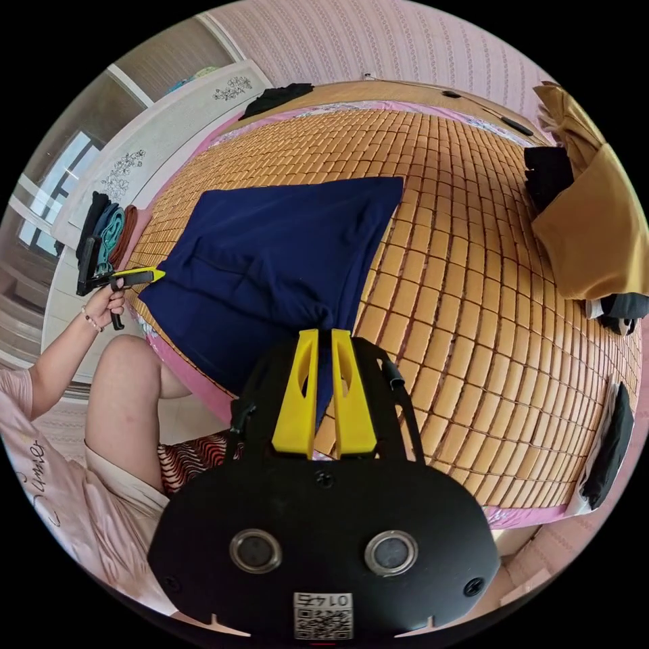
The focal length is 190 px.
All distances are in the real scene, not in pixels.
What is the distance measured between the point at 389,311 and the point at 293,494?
0.16 meters

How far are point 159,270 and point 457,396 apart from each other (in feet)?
1.64

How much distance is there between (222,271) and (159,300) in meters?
0.16

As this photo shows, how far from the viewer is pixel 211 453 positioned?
12.78 inches

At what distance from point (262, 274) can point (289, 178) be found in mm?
220

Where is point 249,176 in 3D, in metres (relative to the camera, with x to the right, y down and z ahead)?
(-0.165, -0.341, 0.317)

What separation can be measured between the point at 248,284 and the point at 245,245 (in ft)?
0.21

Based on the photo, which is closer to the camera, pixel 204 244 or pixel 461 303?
pixel 461 303

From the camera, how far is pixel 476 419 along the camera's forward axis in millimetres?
130

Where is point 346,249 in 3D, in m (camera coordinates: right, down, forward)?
(0.022, -0.084, 0.185)

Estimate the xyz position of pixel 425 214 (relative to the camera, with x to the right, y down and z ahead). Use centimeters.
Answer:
(12.2, -14.1, 18.7)

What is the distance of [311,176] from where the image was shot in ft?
0.85

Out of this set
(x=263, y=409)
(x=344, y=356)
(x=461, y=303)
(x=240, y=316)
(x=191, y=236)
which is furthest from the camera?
(x=191, y=236)

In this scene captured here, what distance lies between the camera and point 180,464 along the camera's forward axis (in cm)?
25.4

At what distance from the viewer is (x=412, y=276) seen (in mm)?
175

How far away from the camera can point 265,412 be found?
6.8cm

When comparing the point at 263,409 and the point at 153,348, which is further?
the point at 153,348

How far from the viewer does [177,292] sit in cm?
25.4

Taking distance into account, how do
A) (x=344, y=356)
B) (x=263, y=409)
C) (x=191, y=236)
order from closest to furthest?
(x=263, y=409) → (x=344, y=356) → (x=191, y=236)

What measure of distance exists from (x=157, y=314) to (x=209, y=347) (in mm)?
170

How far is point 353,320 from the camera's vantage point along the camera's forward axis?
17.3 cm

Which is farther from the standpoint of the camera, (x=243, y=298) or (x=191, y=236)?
(x=191, y=236)

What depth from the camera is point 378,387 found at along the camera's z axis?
0.08m
